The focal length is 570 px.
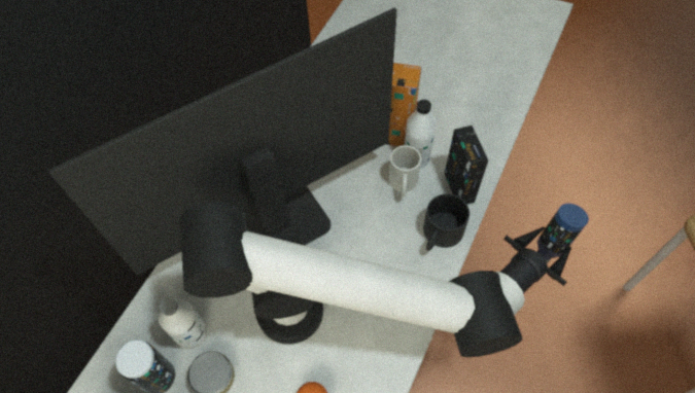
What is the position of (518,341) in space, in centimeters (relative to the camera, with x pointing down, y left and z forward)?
(23.6, -27.7, 94.4)

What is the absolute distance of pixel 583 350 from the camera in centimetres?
189.2

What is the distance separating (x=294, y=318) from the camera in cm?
108.0

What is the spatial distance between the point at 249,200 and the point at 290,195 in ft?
0.559

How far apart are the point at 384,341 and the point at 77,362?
0.947 meters

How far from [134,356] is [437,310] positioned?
1.721ft

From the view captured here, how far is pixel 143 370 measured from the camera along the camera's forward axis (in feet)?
3.136

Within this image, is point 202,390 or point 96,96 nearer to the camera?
point 202,390

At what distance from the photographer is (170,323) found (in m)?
1.012

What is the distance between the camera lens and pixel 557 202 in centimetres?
217.8

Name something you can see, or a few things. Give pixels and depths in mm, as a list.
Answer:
- bottle (561, 230): 1046 mm
- monitor (240, 145): 984 mm

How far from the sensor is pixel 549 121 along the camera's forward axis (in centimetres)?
237.3

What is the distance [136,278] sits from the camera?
1668mm

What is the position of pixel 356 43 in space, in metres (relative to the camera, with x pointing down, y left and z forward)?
(-0.255, -0.015, 0.952)

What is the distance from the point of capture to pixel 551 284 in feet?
6.595

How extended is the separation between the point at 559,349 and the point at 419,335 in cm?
97.1
